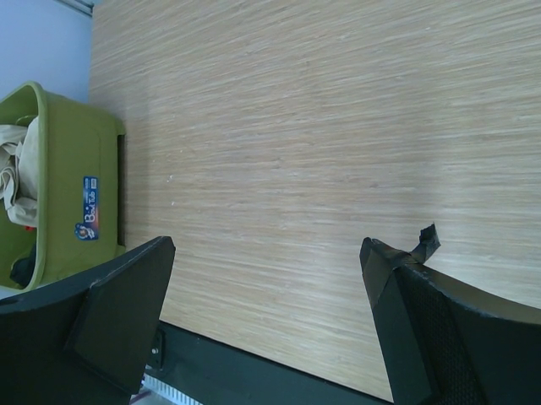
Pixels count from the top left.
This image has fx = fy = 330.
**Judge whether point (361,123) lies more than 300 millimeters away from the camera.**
Yep.

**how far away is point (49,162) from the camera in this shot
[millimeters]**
555 millimeters.

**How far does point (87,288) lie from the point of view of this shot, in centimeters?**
8.1 centimeters.

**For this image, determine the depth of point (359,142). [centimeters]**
40.1 centimeters.

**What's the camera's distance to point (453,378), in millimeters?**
75 millimeters.

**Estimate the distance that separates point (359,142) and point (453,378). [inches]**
13.8 inches.

